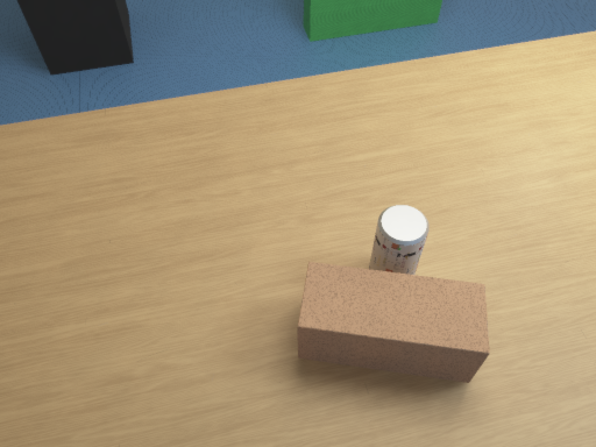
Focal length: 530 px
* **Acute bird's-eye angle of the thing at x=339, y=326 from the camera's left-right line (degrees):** 9 deg
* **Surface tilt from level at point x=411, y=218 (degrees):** 0 deg
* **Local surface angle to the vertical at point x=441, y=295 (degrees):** 90 deg
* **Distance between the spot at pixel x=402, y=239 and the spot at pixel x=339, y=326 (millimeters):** 137 millimetres
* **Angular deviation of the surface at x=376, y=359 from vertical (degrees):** 0 deg
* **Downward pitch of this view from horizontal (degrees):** 53 deg
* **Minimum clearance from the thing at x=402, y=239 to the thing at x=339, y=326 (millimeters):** 26 millimetres
